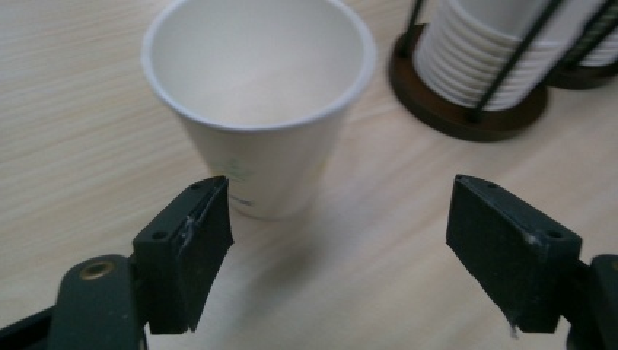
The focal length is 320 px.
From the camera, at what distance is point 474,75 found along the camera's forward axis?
0.17m

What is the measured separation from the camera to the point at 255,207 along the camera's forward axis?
5.73 inches

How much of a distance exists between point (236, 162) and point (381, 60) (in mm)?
166

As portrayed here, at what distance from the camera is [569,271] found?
0.06 metres

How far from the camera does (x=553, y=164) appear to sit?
19.0 centimetres

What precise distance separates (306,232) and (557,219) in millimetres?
136

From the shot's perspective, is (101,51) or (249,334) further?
(101,51)

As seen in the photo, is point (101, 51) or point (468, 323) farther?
point (101, 51)

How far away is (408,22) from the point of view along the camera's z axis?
0.20m

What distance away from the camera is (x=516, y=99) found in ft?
0.62

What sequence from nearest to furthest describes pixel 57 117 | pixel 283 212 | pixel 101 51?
1. pixel 283 212
2. pixel 57 117
3. pixel 101 51

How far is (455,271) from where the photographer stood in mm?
150

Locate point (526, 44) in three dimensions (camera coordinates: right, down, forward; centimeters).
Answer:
(9.7, -5.9, 14.0)

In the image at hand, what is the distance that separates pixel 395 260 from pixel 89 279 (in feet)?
0.41

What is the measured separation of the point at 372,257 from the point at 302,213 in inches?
1.57

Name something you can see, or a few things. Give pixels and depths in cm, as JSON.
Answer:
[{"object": "desk", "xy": [72, 146], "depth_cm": 16.8}]

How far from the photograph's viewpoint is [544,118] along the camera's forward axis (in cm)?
21.0

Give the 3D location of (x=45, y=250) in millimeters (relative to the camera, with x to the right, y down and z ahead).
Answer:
(-117, 33, 139)
